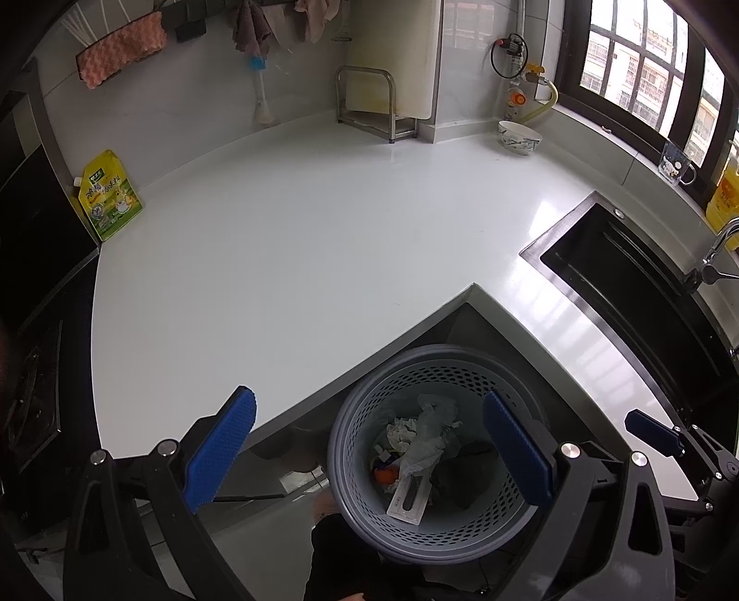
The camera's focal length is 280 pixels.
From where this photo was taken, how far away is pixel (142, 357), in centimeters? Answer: 25.2 centimeters
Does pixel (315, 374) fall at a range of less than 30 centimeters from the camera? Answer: yep
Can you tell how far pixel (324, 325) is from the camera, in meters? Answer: 0.279 meters
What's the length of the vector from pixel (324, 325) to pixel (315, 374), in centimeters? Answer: 5.3 centimeters
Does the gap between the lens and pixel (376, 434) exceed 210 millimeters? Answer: yep
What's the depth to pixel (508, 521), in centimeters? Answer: 22.7 centimeters
